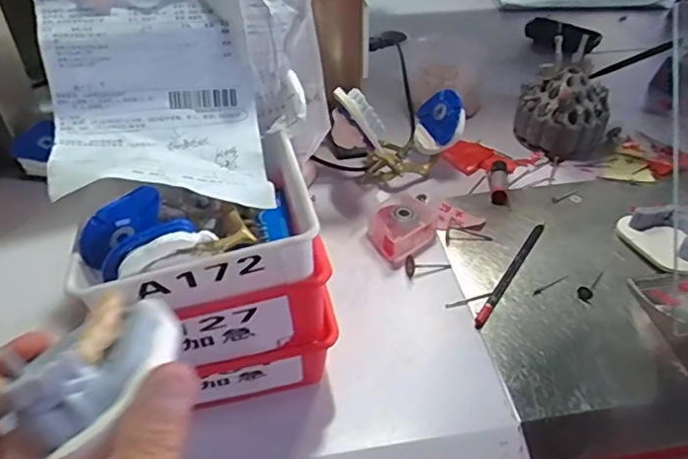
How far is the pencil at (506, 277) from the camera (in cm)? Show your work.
Opposite edges: (541, 223), (475, 328)
Physical span across the line of sight ≈ 11.6 cm
Span in the image = √((541 - 475)² + (328 - 223)²) = 124 px
Focal length ≈ 570 px
Depth = focal length · physical span / span in the image = 570 · 11.6 / 124 = 53.3 cm
